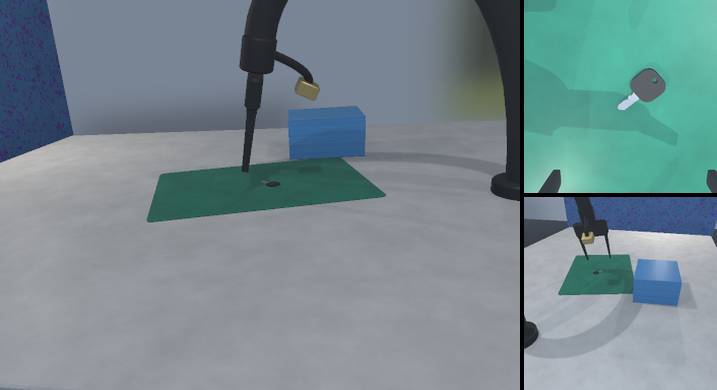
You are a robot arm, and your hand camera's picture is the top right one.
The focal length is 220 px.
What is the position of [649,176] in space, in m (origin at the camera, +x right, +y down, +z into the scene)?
(0.027, 0.075, 0.203)

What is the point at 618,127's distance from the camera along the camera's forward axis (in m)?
0.18

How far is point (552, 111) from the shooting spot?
0.19m

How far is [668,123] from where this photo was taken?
17.7cm

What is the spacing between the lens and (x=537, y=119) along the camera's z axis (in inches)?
7.57

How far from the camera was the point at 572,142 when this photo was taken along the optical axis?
0.20 metres

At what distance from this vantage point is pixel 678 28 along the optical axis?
147 millimetres

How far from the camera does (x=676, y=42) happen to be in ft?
0.49

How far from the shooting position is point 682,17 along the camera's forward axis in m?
0.14

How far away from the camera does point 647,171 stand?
0.659 feet
